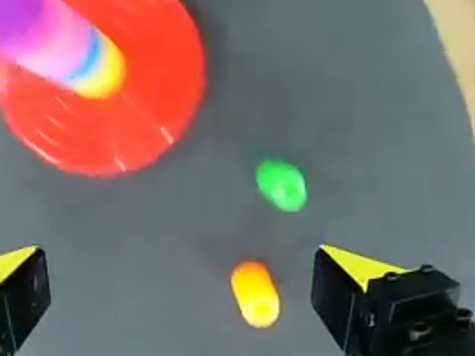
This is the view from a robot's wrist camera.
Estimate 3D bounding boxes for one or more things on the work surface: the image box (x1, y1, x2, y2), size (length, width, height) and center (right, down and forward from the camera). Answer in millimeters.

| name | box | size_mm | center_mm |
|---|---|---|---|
| green object | [256, 160, 307, 212] | [33, 25, 54] | [31, 4, 286] |
| orange object | [231, 261, 280, 328] | [36, 29, 57] | [14, 94, 295] |

